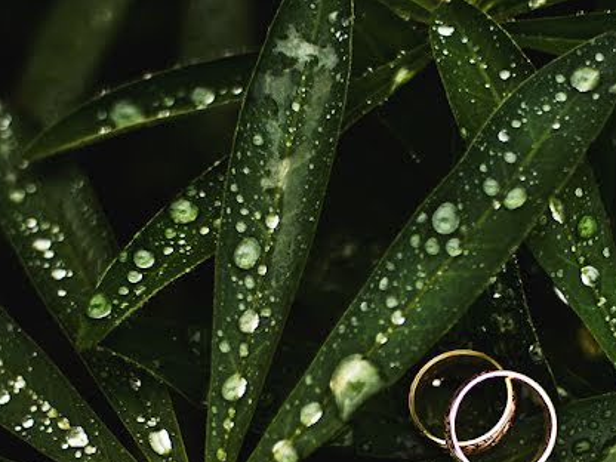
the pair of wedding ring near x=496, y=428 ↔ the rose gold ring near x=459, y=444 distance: 0.8 centimeters
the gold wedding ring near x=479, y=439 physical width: 2.0 centimeters
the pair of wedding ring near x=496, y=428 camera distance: 24.7 centimeters
